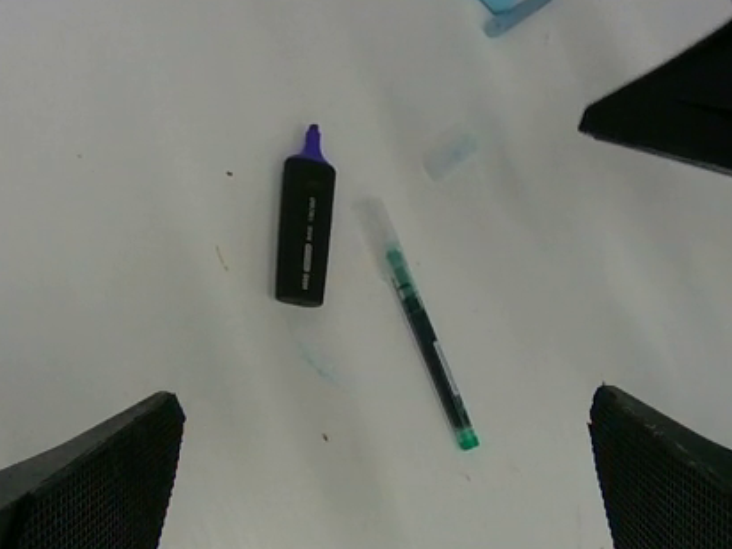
From the lens, point [292, 121] is about 37.8 centimetres away.
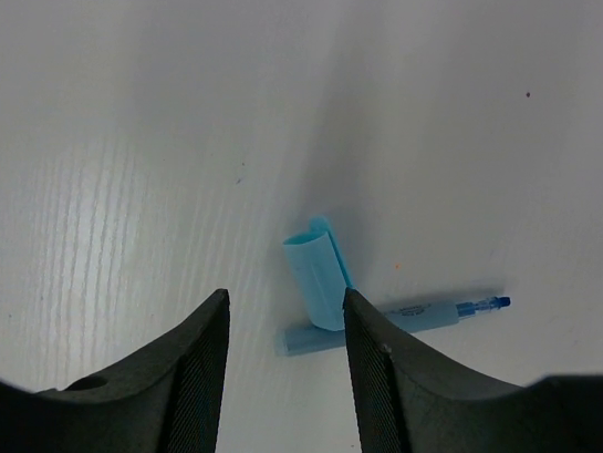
From the lens, point [82, 68] is about 16.8 centimetres away.
